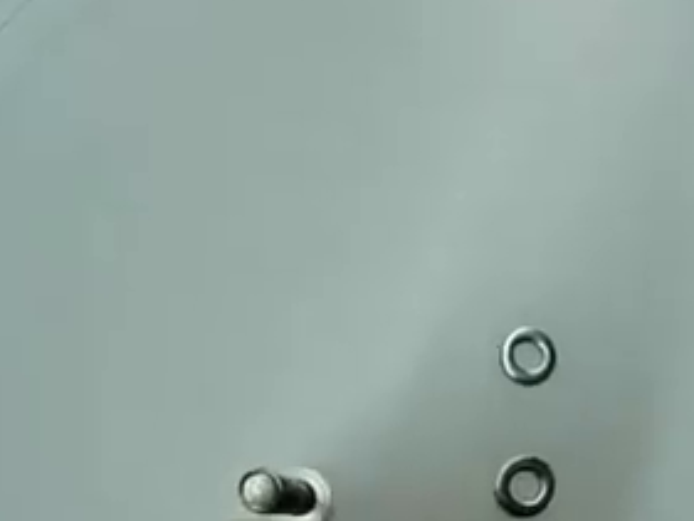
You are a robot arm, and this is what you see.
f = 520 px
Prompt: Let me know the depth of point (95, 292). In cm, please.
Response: 18.6 cm

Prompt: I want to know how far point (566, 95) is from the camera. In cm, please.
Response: 22.1 cm

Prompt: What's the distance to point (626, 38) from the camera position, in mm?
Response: 243 mm

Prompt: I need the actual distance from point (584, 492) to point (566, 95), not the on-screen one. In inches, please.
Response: 6.8 in

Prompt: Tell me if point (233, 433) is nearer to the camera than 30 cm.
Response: yes

